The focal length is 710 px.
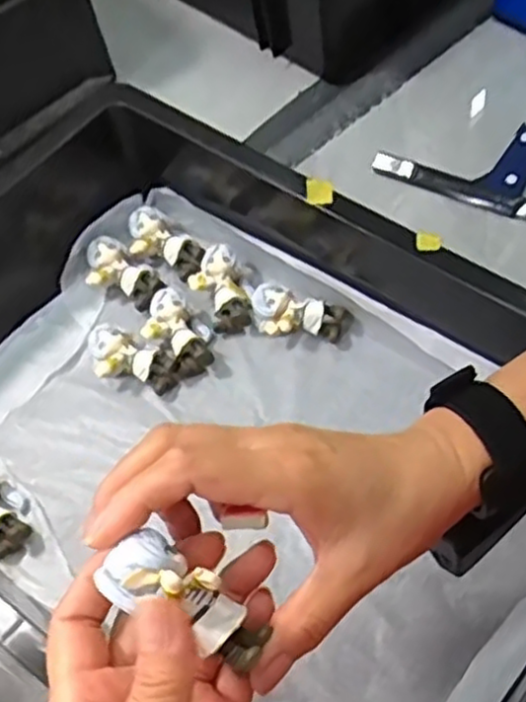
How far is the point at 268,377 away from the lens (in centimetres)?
48.5

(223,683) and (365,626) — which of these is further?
(365,626)

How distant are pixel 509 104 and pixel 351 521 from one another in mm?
430

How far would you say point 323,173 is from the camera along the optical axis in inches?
23.32

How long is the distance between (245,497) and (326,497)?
29 millimetres

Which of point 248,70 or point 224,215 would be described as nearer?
point 224,215

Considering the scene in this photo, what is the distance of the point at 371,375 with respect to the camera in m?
0.473

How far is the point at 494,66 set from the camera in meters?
0.588

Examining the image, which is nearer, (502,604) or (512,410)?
(512,410)

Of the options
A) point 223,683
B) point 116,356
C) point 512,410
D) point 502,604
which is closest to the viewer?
point 223,683

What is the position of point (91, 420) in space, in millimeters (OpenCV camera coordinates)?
(-110, 50, 480)

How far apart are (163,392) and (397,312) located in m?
0.163

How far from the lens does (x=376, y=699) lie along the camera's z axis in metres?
0.350

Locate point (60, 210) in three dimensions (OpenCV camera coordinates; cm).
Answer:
(-14.4, -9.3, 57.4)

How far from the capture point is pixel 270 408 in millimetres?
471

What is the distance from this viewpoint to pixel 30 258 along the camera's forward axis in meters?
0.561

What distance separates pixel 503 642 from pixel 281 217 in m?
0.330

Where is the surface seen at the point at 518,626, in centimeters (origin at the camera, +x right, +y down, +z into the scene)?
(13.5, 14.5, 34.4)

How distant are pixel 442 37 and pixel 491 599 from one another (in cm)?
47.9

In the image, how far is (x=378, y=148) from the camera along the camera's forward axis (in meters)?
0.574

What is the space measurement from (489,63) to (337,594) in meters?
0.482

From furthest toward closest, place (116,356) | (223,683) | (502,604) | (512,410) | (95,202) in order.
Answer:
(95,202)
(116,356)
(502,604)
(512,410)
(223,683)

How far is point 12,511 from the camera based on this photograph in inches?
17.31
